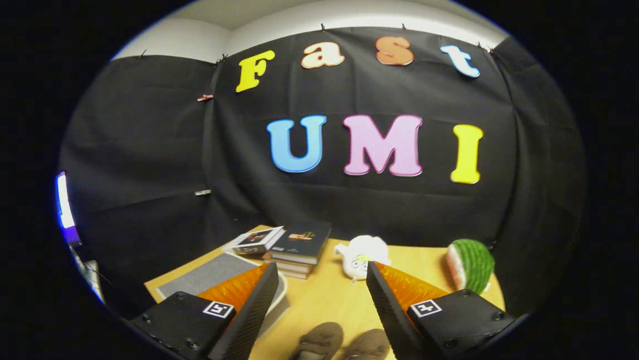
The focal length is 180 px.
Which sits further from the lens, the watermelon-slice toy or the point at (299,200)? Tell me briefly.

The point at (299,200) is farther.

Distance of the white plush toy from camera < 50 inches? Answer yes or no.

Yes.

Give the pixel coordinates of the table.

(327,298)

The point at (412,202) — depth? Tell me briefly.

Estimated at 30.7 inches.

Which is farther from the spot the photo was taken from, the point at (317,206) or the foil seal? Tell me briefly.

This photo doesn't show any foil seal.

